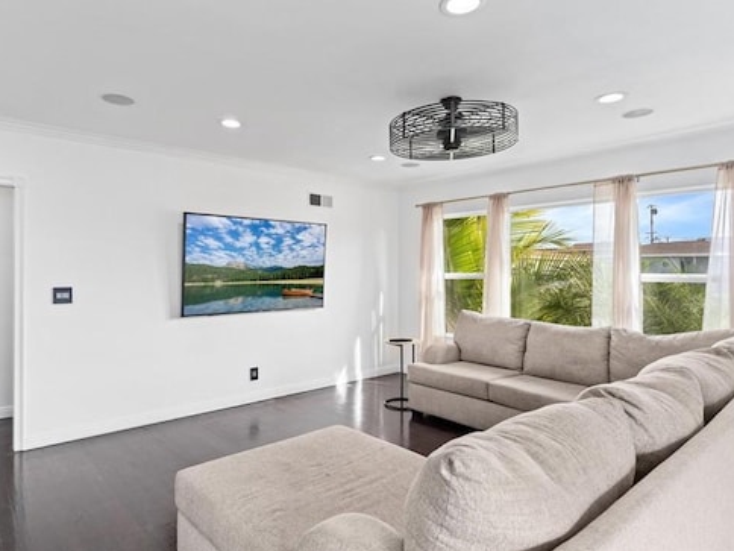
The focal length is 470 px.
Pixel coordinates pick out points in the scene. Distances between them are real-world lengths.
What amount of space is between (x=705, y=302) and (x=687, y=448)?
2992 millimetres

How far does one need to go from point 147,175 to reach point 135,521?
280cm

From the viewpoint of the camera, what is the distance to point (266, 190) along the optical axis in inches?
191

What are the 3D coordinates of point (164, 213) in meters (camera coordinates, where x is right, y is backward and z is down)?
(-1.82, -4.11, -0.55)

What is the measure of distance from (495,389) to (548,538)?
2.91 m

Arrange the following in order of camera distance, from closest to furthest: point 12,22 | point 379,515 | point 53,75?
point 379,515
point 12,22
point 53,75

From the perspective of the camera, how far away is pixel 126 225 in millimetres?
3887

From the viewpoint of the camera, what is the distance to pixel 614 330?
391cm

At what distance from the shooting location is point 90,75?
257 cm

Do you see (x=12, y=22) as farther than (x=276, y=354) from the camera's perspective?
No

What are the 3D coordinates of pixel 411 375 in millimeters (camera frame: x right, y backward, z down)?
(411, -4461, 949)

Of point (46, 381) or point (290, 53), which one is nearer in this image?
point (290, 53)

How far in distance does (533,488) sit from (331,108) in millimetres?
2769

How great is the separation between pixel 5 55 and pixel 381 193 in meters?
4.29

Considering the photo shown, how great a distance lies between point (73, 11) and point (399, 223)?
15.5 ft

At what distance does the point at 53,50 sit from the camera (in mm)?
2278

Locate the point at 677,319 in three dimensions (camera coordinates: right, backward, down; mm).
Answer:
(2584, -4130, 374)

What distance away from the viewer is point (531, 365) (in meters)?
4.19

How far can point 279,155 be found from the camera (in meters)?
4.42

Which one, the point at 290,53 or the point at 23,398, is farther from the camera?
the point at 23,398

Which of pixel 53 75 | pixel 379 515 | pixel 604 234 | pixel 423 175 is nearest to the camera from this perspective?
pixel 379 515

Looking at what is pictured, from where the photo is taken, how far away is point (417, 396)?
439 cm

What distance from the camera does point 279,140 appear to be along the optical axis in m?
3.93
